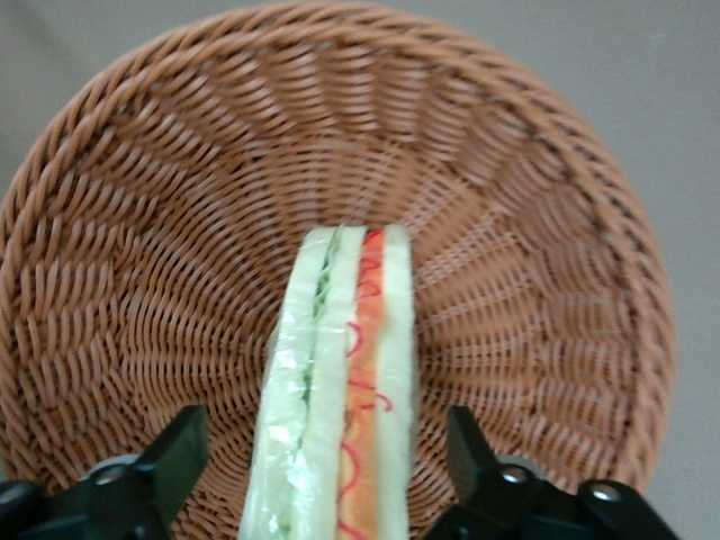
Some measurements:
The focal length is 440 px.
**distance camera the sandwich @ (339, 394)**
Around 144 mm.

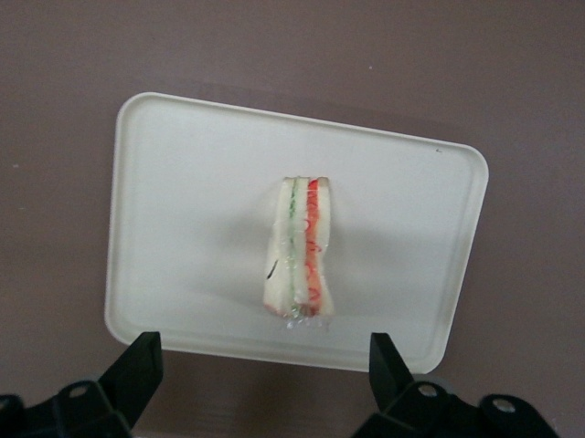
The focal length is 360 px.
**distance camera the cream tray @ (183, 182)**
Around 361 mm.

